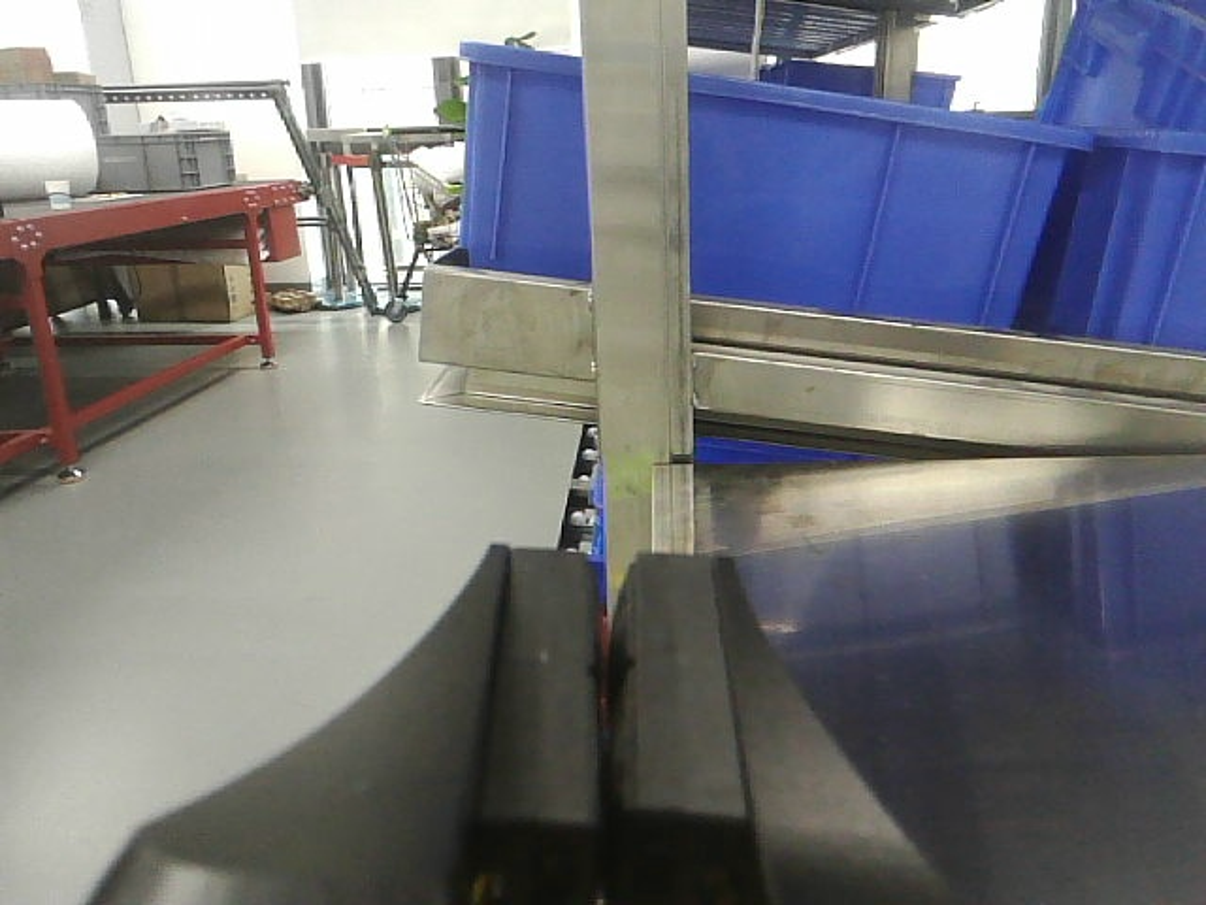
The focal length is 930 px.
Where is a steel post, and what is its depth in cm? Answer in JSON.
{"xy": [637, 246], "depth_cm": 57.3}
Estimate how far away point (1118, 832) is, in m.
0.292
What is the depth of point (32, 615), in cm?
236.5
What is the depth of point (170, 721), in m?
1.876
